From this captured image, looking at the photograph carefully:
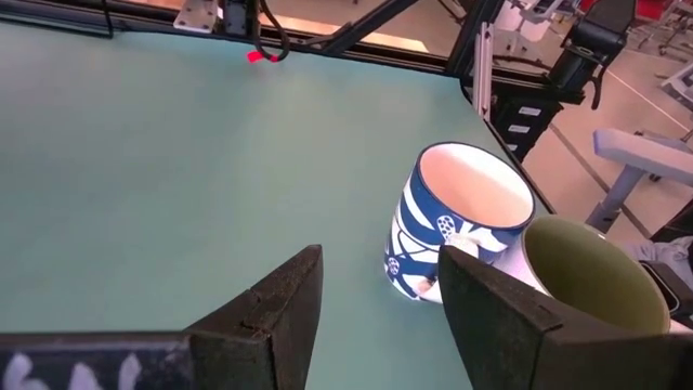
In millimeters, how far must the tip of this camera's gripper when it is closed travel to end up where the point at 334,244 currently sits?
195

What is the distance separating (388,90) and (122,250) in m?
0.400

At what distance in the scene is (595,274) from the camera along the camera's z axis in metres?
0.254

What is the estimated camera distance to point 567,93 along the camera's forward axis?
68.1cm

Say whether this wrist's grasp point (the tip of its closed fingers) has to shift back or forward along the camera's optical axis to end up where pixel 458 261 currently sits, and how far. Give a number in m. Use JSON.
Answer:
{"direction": "back", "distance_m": 0.018}

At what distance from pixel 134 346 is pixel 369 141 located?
1.306ft

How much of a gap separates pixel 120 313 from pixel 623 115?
13.130 ft

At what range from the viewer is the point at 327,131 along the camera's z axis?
41.6 cm

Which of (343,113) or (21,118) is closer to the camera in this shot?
(21,118)

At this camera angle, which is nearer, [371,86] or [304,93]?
[304,93]

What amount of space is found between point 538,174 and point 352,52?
192.9 cm

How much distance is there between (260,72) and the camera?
1.548ft

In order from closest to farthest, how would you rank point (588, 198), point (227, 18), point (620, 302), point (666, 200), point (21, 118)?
point (620, 302) < point (21, 118) < point (227, 18) < point (588, 198) < point (666, 200)

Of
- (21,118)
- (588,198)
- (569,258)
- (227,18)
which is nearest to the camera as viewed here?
(569,258)

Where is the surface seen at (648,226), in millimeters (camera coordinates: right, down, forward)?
(1727, 164, 2007)

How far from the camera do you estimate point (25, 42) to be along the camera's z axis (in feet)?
1.318

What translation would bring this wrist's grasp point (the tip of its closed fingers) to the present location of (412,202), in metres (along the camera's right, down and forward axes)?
(0.031, -0.017, 0.123)

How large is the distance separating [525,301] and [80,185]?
1.097 feet

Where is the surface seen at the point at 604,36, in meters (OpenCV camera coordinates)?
(0.436, -0.277, 0.593)

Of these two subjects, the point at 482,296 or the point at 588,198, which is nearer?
the point at 482,296

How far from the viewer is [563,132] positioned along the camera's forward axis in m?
2.612

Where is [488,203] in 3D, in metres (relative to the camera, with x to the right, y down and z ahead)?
(0.101, 0.003, 0.253)

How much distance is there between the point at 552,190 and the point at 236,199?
215.7 cm

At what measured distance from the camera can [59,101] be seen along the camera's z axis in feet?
1.140

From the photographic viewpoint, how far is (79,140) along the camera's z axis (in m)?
0.317

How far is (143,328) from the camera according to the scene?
21.9cm

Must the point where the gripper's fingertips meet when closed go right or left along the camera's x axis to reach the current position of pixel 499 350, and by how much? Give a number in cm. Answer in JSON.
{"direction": "right", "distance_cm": 2.1}
